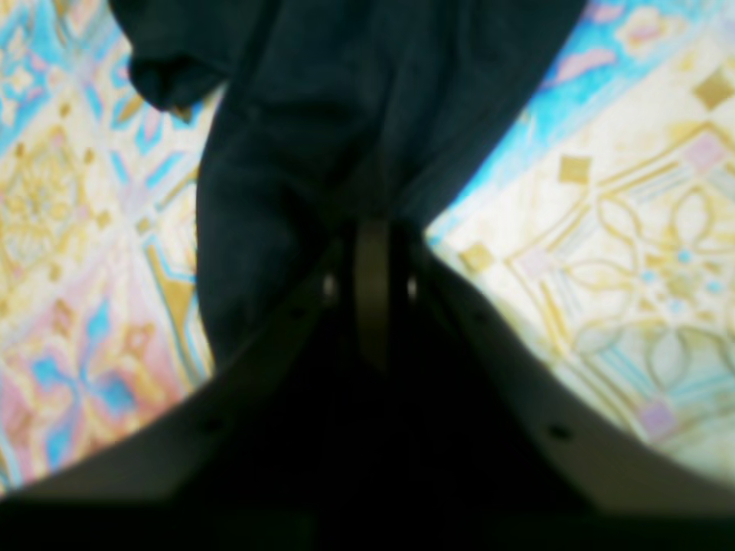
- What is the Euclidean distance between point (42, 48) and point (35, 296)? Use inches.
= 5
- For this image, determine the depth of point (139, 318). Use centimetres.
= 16
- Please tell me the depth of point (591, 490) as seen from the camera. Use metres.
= 0.05
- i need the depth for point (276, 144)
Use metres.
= 0.13
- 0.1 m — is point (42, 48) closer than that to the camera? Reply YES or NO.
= NO
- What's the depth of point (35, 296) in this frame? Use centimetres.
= 18
